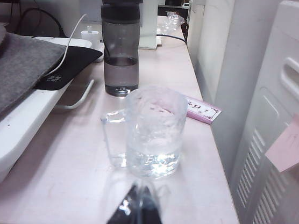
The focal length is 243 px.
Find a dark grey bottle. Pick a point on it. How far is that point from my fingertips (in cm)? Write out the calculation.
Where the fingertips would meet: at (138, 193), depth ≈ 9.5 cm
Dark grey bottle: at (121, 47), depth ≈ 45.6 cm
Ahead = object depth − fingertip depth = 45.6 − 9.5 = 36.1 cm
Right of the fingertips ≈ -6.6 cm
Down from the fingertips ≈ -12.9 cm
Total distance = √(ahead² + right² + down²) = √(36.1² + (-6.6)² + (-12.9)²) = 38.9 cm
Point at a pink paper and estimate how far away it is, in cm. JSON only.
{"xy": [296, 143], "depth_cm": 32.0}
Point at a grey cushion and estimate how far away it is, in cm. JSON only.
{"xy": [15, 68], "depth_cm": 40.5}
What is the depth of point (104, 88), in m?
0.526
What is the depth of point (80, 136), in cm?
38.2
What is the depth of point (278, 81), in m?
0.396
